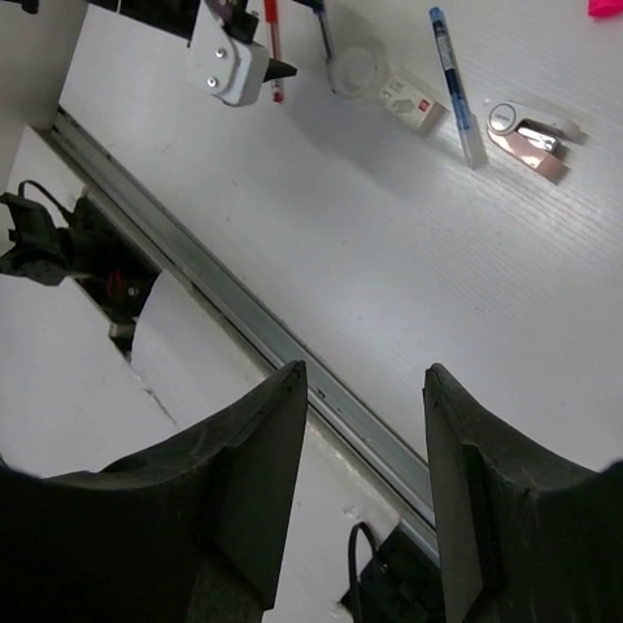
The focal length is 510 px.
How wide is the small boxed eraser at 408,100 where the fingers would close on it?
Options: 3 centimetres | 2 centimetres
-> 3 centimetres
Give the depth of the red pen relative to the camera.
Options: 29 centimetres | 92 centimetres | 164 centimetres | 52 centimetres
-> 52 centimetres
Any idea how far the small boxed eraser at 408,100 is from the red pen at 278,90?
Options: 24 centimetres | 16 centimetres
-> 16 centimetres
